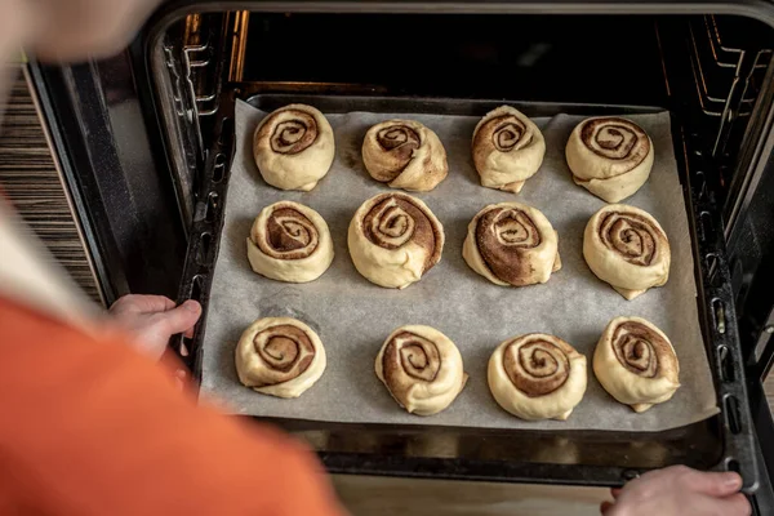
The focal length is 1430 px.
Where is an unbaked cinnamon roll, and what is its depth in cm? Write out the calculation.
Pixel: (537, 377)
Edge pixels: (489, 367), (585, 386)
Size in the image = sqrt((585 - 489)**2 + (386 - 367)**2) = 98 px
Physical size ~ 7.5 cm
Distance from the camera = focal length * physical size / size in the image = 1430 * 7.5 / 98 = 109.4 cm
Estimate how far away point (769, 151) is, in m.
1.094
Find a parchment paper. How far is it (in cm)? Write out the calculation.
Pixel: (449, 288)
Edge pixels: (213, 280), (693, 292)
Size in the image = sqrt((693 - 213)**2 + (292 - 280)**2) = 480 px
Physical size ~ 38.9 cm
Distance from the camera = focal length * physical size / size in the image = 1430 * 38.9 / 480 = 115.9 cm
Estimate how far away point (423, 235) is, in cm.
116.9
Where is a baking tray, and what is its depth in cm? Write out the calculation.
Pixel: (501, 445)
Edge pixels: (196, 223), (748, 440)
Size in the image = sqrt((748 - 196)**2 + (440 - 223)**2) = 593 px
Physical size ~ 44.9 cm
Distance from the camera = focal length * physical size / size in the image = 1430 * 44.9 / 593 = 108.3 cm
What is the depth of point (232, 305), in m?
1.152
